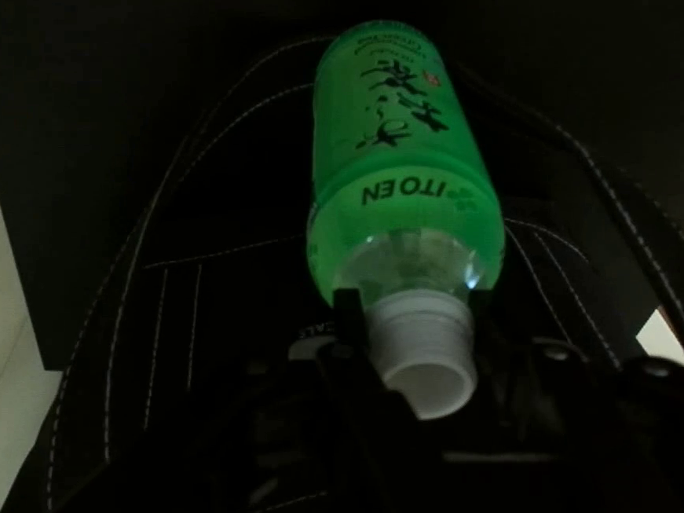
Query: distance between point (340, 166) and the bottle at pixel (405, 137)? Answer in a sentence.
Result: The vector from point (340, 166) to the bottle at pixel (405, 137) has a length of 2.3 cm.
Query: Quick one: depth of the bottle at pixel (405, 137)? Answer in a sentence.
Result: The camera's distance to the bottle at pixel (405, 137) comes out to 18.9 cm.
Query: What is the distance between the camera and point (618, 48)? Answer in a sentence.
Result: Relative to the camera, point (618, 48) sits at a depth of 37.2 cm.
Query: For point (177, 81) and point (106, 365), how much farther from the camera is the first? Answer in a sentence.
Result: Point (177, 81) sits deeper in the scene than point (106, 365), by 14.1 cm.
